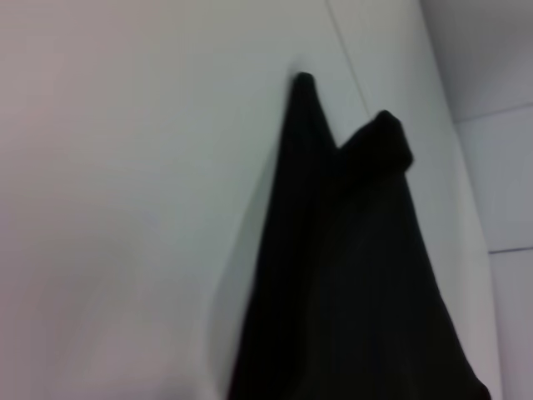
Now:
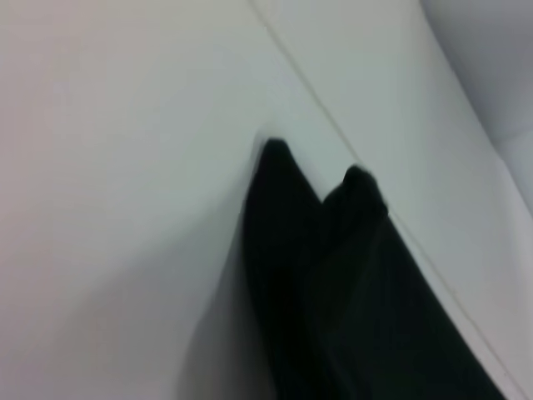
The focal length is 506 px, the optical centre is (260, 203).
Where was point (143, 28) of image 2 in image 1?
out of view
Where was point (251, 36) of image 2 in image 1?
out of view
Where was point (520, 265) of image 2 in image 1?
[459, 230]
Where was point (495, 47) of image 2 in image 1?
[475, 28]
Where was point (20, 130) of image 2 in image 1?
out of view
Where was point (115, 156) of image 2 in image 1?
out of view
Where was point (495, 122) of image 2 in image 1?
[459, 102]
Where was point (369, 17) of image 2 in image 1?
out of view
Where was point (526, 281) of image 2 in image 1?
[462, 245]
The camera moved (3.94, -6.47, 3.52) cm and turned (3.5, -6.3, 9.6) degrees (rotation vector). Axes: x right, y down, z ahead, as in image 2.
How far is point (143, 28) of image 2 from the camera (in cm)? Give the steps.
In image 1: out of view, so can't triangulate
Estimated depth ≈ 24.6 cm
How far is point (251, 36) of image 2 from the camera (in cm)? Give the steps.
In image 1: out of view, so can't triangulate
Estimated depth ≈ 33.6 cm
